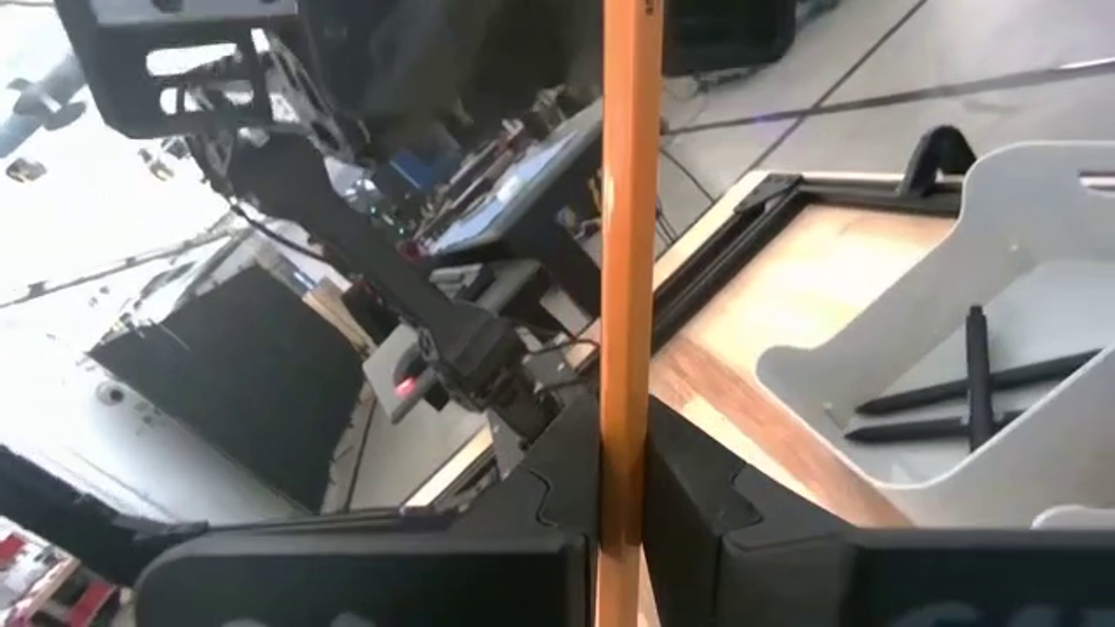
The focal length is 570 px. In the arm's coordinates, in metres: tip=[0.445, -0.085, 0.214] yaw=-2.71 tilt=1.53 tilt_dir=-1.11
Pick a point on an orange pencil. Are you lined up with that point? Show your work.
Orange pencil: pixel (622, 262)
Where the gripper would land if lowered straight down: below the picture
Error right in the picture ≈ 0.021 m
Error up in the picture ≈ -0.015 m (measured parallel to the ground, though from here the point appears above the landing spot)
Picture right, in the arm's axes = (cos(yaw), sin(yaw)) = (cos(-2.71), sin(-2.71)) = (-0.908, -0.418)
Picture up, in the arm's axes = (-sin(yaw), cos(yaw)) = (0.418, -0.908)
Move = error right × picture right + error up × picture up = 0.021 × (-0.908, -0.418) + (-0.015) × (0.418, -0.908) = (-0.025, 0.005) m
New position = tip + move = (0.445, -0.085) + (-0.025, 0.005) = (0.420, -0.080) m
Length of the move = √((-0.025)² + 0.005²) = 0.025 m
Lined up (within 0.02 m)? 0.025 ≥ 0.02, so no
